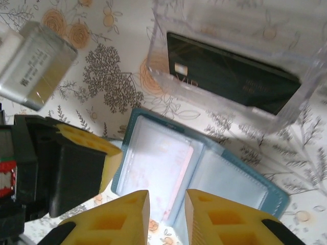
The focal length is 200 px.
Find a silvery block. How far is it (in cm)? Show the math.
Position in the image: (35, 66)
Opposite edges: (20, 104), (54, 31)
Apparent size = √((54 - 20)² + (104 - 31)²) = 81 px
Actual size ≈ 4.1 cm
Depth = focal length × actual size / apparent size = 200 × 4.1 / 81 = 10.1 cm
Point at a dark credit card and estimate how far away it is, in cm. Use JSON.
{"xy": [230, 71], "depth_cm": 12.7}
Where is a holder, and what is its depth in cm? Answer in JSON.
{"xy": [189, 163], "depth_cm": 18.0}
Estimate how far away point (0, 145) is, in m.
0.105
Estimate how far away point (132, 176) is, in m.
0.208
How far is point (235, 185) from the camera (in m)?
0.146
